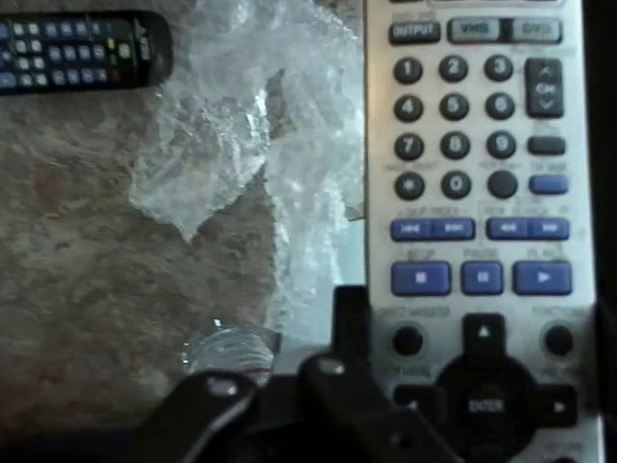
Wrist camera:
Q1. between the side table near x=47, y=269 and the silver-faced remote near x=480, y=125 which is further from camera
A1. the side table

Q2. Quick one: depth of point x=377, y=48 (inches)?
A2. 6.5 in

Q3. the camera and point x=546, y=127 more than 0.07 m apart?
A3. yes

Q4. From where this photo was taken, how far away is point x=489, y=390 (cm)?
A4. 14.8 cm

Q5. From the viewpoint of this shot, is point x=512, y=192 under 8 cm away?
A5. no

